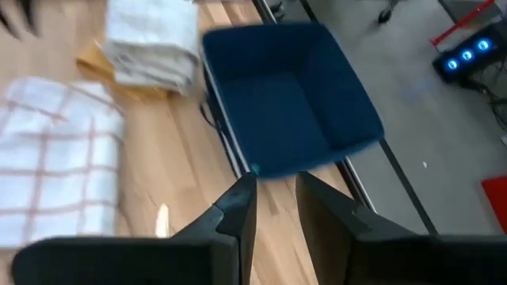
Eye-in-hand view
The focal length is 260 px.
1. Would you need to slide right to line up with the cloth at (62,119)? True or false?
False
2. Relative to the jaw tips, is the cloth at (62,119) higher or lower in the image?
The cloth at (62,119) is higher in the image.
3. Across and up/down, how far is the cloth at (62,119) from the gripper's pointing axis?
The gripper should go 30.3cm left and 4.9cm down.
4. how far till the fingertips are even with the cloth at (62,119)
Roughly 28.4cm ahead of the tips.
